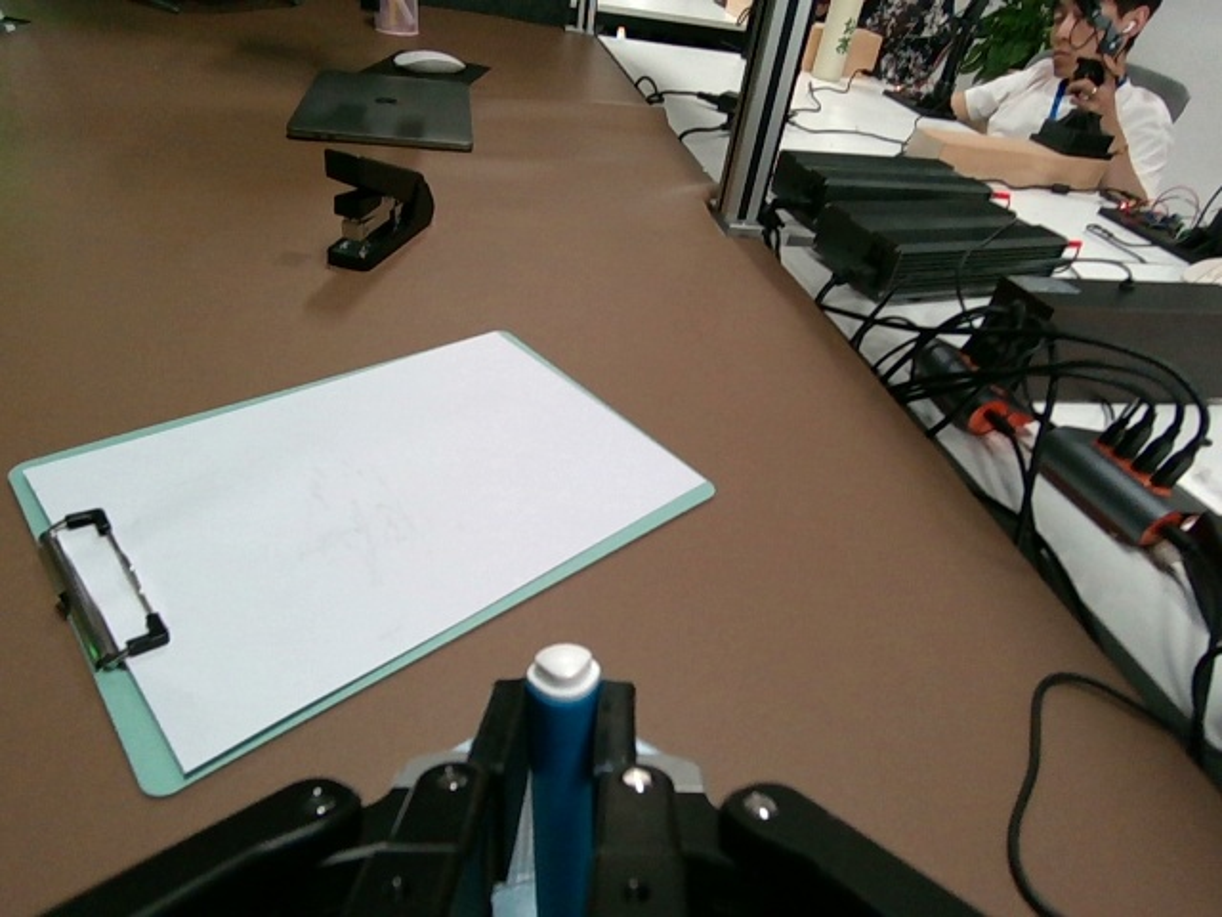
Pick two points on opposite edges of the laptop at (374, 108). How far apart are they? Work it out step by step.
Actual span ~ 21.2 cm
Edge pixels: (300, 103), (469, 115)
Span in pixels = sqrt((469 - 300)**2 + (115 - 103)**2) = 169 px
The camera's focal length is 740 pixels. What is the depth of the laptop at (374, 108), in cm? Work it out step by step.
Depth = focal length * actual span / span in pixels = 740 * 21.2 / 169 = 92.8 cm
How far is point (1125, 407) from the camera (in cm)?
62.3
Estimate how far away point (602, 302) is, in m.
0.62
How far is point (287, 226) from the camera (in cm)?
65.7
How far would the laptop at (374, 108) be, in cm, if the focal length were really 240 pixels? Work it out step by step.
Depth = focal length * actual span / span in pixels = 240 * 21.2 / 169 = 30.1 cm
